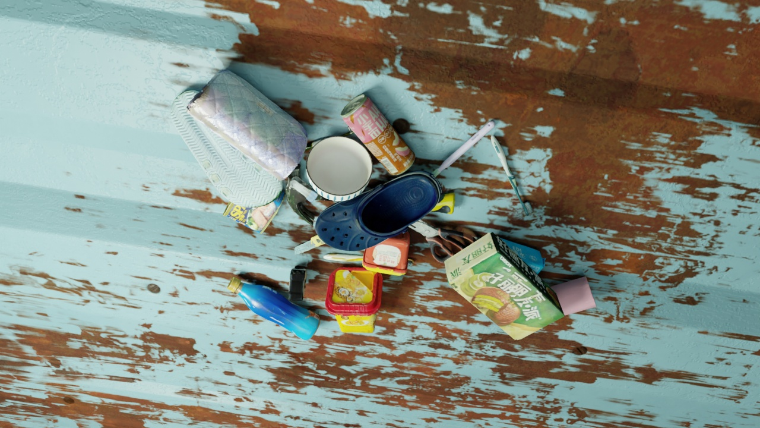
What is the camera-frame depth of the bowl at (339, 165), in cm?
97.5
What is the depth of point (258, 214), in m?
1.030
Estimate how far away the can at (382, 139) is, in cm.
95.1
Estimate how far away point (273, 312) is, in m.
1.181
